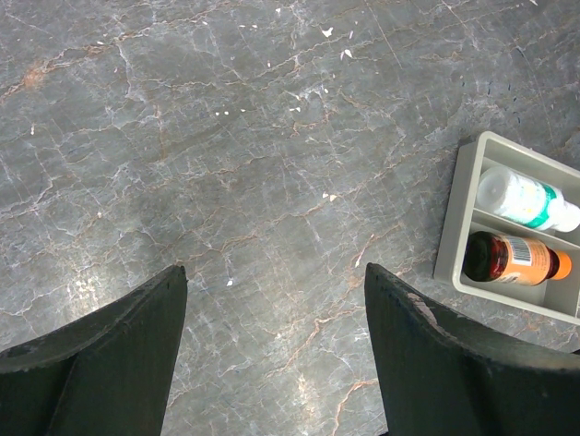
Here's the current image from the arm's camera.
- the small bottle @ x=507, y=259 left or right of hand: right
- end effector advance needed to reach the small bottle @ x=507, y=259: 10.8 centimetres
